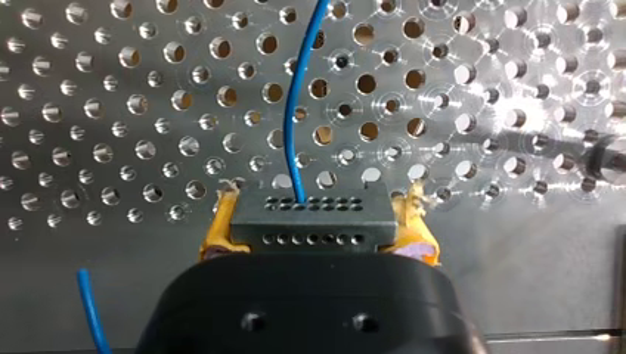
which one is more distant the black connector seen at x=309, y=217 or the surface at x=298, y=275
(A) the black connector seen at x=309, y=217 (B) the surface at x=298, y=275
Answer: (A)
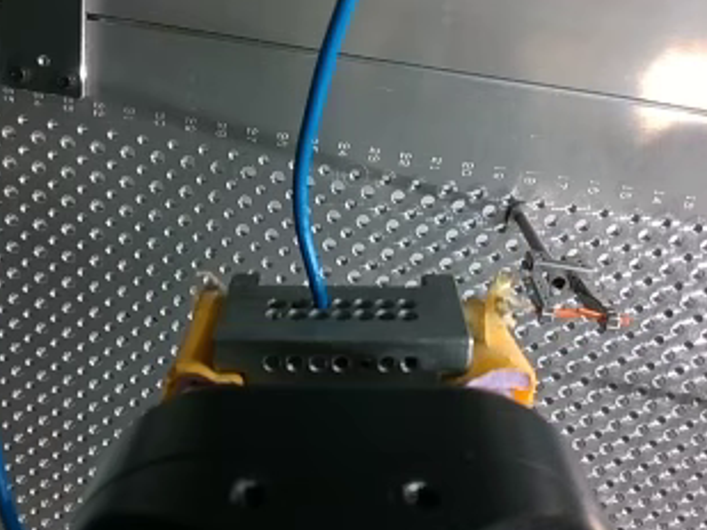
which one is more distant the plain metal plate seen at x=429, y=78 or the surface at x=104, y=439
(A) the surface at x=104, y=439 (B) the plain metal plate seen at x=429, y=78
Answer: (A)
